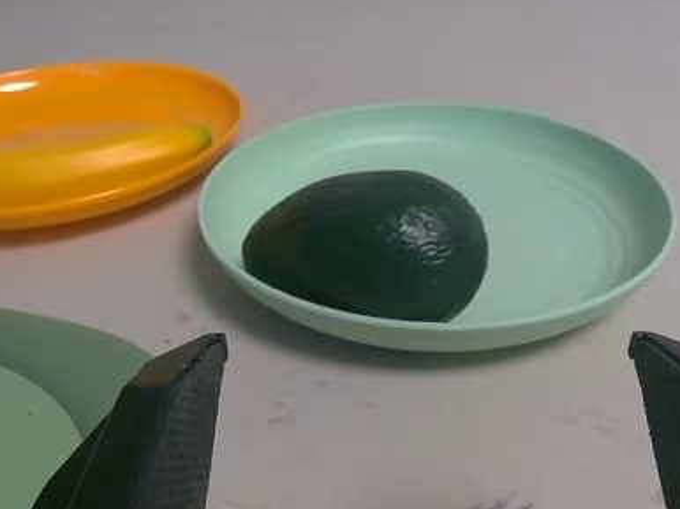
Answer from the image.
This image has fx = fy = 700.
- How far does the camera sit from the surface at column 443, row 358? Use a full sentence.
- The surface at column 443, row 358 sits 24.8cm from the camera.
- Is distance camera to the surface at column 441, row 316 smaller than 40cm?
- yes
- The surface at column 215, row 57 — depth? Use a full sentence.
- The surface at column 215, row 57 appears at a camera distance of 52.3cm.
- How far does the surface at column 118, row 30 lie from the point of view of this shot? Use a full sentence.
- From the viewpoint of this photo, the surface at column 118, row 30 is 58.6cm away.
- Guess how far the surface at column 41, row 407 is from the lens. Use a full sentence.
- In camera coordinates, the surface at column 41, row 407 has a depth of 22.4cm.
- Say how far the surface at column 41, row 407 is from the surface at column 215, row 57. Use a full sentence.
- distance from the surface at column 41, row 407 to the surface at column 215, row 57 is roughly 35.6cm
